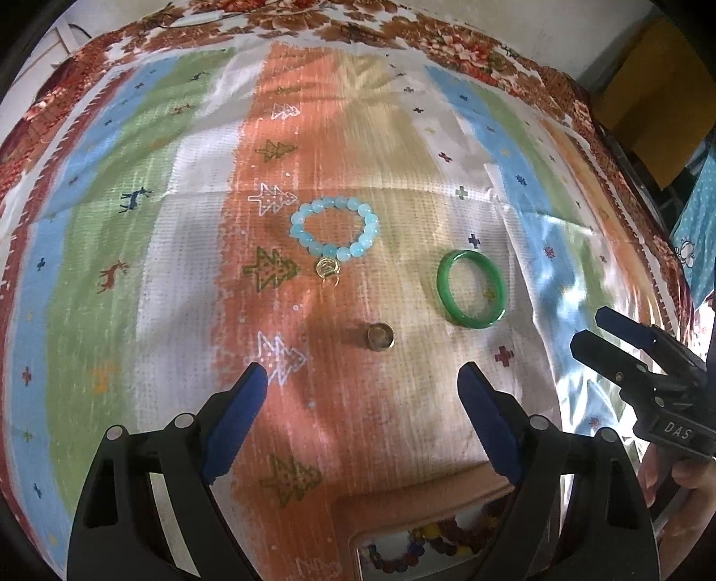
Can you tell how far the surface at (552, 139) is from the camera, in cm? 48.2 cm
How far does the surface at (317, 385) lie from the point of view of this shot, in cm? 17.7 cm
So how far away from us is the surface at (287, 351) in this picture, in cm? 17.9 cm
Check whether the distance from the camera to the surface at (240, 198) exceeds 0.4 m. no
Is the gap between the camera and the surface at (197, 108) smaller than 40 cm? yes
